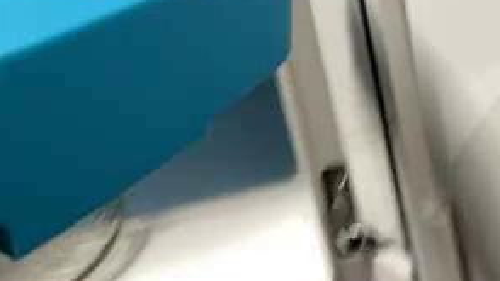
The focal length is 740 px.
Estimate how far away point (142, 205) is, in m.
0.340
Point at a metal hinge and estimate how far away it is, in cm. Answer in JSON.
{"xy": [354, 240], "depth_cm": 23.5}
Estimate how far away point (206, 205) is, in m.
0.328
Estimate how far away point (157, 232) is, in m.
0.319
